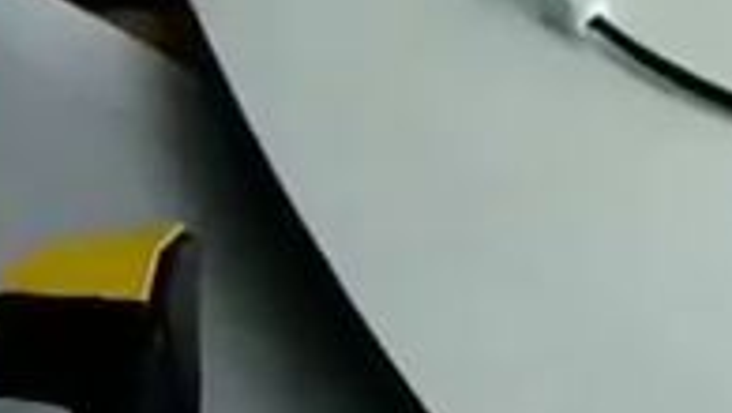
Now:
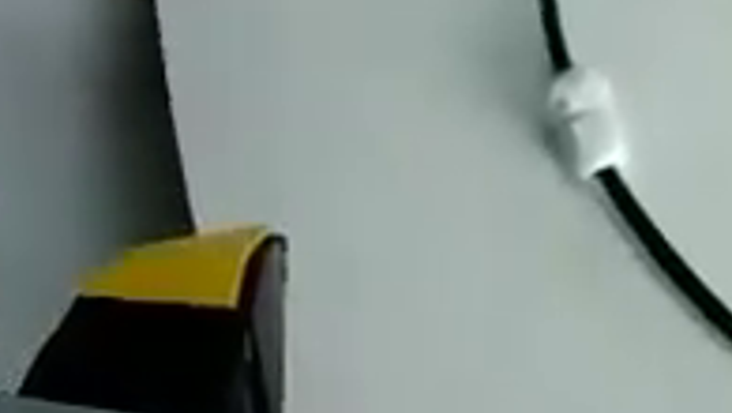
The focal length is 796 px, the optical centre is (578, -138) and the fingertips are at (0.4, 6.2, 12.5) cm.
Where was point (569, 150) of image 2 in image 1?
[566, 17]
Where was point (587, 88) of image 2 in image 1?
out of view
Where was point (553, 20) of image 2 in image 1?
out of view
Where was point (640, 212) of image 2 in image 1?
[627, 37]
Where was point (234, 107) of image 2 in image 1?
[284, 73]
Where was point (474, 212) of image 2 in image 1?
[501, 77]
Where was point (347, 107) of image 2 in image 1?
[381, 40]
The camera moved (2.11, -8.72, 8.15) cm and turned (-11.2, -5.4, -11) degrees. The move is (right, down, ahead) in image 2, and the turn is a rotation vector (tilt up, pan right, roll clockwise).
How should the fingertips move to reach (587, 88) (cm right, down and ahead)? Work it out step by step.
Same point in image 1: out of view, so can't triangulate
Depth by eye ≈ 23.0 cm
Right of the camera ≈ 0.3 cm
Down from the camera ≈ 6.7 cm
Offset = (right, down, depth) - fingertips = (0.3, 6.7, 23.0) - (0.4, 6.2, 12.5) = (-0.1, 0.5, 10.5) cm
Between the fingers? no
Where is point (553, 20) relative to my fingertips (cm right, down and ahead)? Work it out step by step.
Same point in image 1: out of view, so can't triangulate
Depth by eye ≈ 26.2 cm
Right of the camera = (x - centre x) * depth / focal length = (553 - 578) * 26.2 / 796 = -0.8 cm
Down from the camera = (y - centre y) * depth / focal length = (20 - (-138)) * 26.2 / 796 = 5.2 cm
Offset = (right, down, depth) - fingertips = (-0.8, 5.2, 26.2) - (0.4, 6.2, 12.5) = (-1.2, -1.0, 13.7) cm
Between the fingers? no
